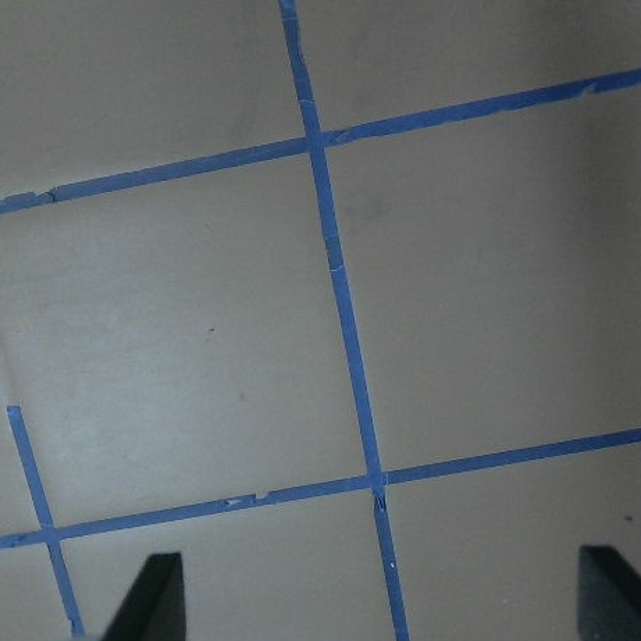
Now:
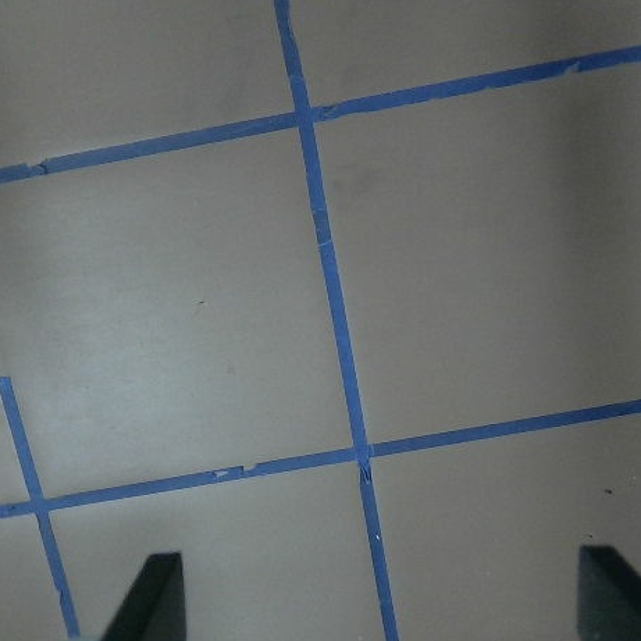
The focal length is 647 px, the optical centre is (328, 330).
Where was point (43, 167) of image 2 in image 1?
[52, 195]
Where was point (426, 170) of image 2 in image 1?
[439, 194]
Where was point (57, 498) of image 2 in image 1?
[68, 527]
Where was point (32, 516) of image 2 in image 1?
[43, 546]
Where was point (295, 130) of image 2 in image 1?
[306, 155]
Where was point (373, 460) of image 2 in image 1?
[387, 488]
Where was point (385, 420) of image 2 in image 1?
[399, 447]
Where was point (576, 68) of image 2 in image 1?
[593, 89]
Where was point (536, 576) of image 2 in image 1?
[554, 604]
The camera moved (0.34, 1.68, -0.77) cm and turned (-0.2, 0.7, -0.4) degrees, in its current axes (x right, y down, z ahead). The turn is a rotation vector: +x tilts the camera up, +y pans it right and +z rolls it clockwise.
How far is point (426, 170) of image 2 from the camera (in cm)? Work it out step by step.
Same point in image 1: (439, 194)
Lens distortion: small
Without the rotation = (439, 194) rotated by (0.2, -0.7, 0.4) degrees = (432, 193)
Disparity in y = 193 − 170 = 23 px
Pixels from centre = 193 − 330 = -137 px
Depth = (focal length × move down − pixels from centre × move ahead) / disparity = (647 × 1.68 − (-137) × (-0.77)) / 23 = (1086.96 − 105.49) / 23 = 981.47 / 23 = 42.7 cm
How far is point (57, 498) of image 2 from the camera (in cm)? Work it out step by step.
Same point in image 1: (68, 527)
Lens distortion: small
Without the rotation = (68, 527) rotated by (0.2, -0.7, 0.4) degrees = (58, 524)
Disparity in y = 524 − 498 = 26 px
Pixels from centre = 524 − 330 = 194 px
Depth = (focal length × move down − pixels from centre × move ahead) / disparity = (647 × 1.68 − 194 × (-0.77)) / 26 = (1086.96 − (-149.38)) / 26 = 1236.34 / 26 = 47.6 cm
